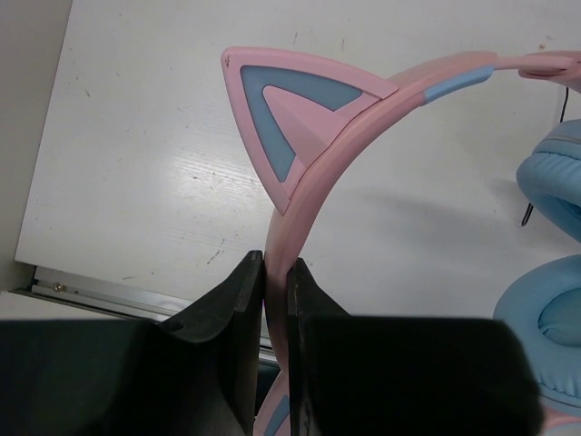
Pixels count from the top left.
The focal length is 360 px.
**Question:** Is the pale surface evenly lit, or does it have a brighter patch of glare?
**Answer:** It has a brighter patch of glare.

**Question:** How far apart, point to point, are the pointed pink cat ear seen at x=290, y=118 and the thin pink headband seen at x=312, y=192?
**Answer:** Approx. 0.025 metres

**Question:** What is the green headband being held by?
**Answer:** The headband is pink, held by black gripper fingers.

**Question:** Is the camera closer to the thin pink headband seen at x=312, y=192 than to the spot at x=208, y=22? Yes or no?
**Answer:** Yes

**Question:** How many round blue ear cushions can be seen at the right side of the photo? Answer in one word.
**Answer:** Two

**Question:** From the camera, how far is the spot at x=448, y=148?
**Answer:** Approx. 0.475 metres

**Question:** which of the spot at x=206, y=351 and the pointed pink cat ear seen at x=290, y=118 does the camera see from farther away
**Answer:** The pointed pink cat ear seen at x=290, y=118

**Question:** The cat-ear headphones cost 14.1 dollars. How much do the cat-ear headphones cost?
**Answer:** 14.1 dollars

